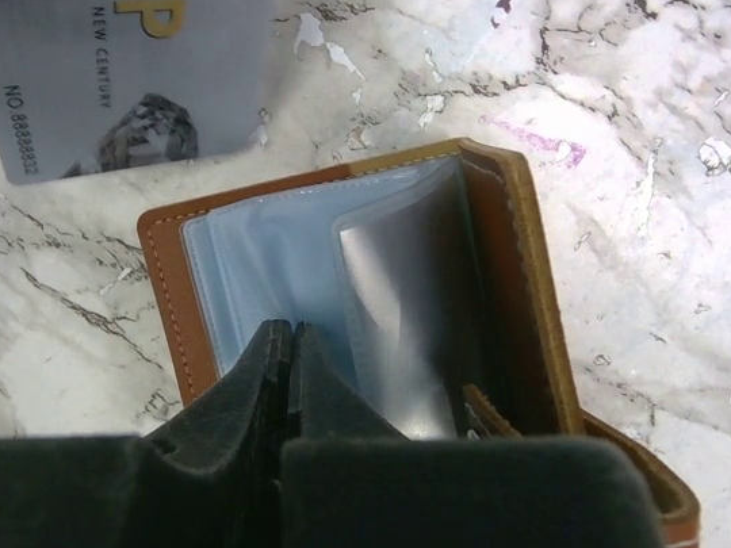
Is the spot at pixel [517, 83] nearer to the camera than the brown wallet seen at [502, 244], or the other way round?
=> The brown wallet seen at [502, 244].
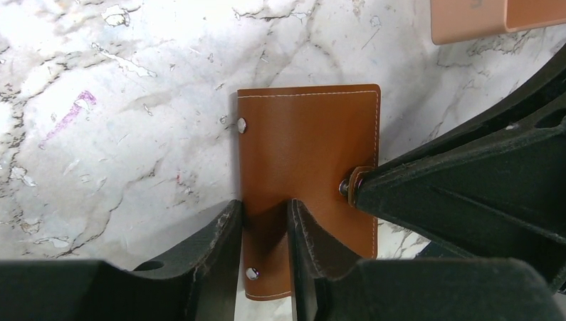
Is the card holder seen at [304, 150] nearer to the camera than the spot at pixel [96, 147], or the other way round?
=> The spot at pixel [96, 147].
